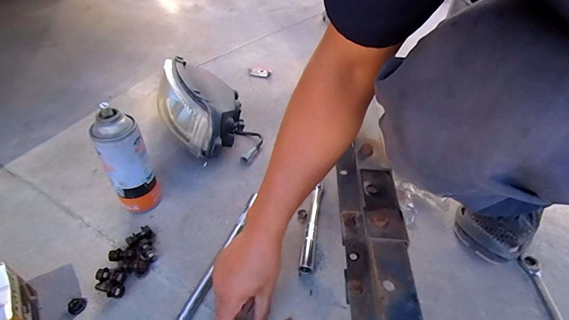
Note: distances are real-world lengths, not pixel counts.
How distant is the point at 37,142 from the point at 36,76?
278mm

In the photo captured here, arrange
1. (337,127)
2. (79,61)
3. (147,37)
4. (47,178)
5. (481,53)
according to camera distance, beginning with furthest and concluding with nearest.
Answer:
(147,37)
(79,61)
(47,178)
(337,127)
(481,53)

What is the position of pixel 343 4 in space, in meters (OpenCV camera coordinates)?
(0.053, -0.140, 0.302)

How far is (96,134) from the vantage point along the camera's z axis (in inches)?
17.67

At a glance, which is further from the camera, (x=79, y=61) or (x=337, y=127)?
(x=79, y=61)

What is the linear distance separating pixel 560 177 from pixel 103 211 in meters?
0.584

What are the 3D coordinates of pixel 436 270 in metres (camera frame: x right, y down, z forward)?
(0.226, 0.165, 0.497)

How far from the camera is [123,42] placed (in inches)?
40.11

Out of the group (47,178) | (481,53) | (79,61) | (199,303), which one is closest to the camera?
(481,53)

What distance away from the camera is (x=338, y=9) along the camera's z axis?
0.310m

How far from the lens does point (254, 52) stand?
1.009 m

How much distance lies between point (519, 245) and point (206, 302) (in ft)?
1.515

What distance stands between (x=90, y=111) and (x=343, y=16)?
67.1 centimetres

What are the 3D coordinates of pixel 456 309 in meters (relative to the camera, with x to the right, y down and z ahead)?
(0.233, 0.204, 0.456)

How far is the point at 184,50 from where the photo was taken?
99.2 cm

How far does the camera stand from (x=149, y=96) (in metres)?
0.814

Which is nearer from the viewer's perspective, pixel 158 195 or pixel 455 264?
pixel 455 264

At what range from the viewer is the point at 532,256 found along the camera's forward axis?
51.3 cm

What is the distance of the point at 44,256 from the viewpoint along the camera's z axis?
480 mm

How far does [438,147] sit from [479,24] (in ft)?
0.249

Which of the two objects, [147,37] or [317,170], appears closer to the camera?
[317,170]

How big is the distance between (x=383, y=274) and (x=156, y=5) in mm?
1309

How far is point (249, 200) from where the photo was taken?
55.1 centimetres
